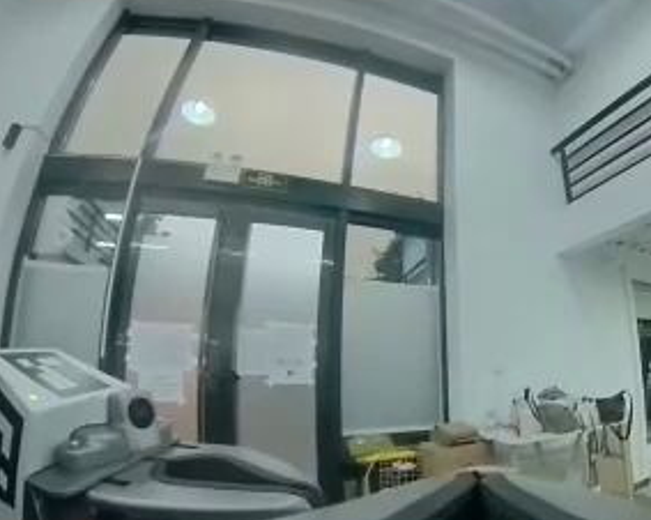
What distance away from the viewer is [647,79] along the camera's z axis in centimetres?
223.3

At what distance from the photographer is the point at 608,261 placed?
3.259 meters

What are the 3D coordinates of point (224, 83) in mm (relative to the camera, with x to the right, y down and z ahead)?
(-1177, -1862, 3821)

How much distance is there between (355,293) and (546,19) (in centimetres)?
415.4

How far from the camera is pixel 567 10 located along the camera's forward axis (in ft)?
10.292

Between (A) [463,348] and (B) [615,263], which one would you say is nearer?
(A) [463,348]

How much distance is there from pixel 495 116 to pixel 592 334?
9.363 ft

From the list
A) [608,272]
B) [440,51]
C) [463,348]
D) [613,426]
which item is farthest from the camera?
[440,51]

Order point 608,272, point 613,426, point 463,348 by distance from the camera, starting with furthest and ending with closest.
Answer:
point 608,272 → point 463,348 → point 613,426

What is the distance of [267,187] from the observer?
11.259ft

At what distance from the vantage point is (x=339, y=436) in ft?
9.216

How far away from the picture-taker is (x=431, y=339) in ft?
10.434

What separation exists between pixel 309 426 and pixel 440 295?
5.677 ft

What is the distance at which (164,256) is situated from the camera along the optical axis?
10.529ft

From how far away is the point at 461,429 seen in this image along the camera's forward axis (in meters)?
2.458

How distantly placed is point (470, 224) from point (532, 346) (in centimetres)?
139.1

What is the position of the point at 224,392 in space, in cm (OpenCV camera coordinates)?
(-87.3, 104.6, 289.7)

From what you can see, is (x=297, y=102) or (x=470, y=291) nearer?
(x=470, y=291)

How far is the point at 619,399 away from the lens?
1.928m

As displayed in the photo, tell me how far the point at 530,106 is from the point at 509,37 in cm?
98.3

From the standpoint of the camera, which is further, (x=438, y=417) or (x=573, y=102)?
(x=573, y=102)

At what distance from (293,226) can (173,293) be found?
3.862 ft

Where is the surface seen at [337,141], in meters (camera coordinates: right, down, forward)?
(0.076, -1.233, 3.693)
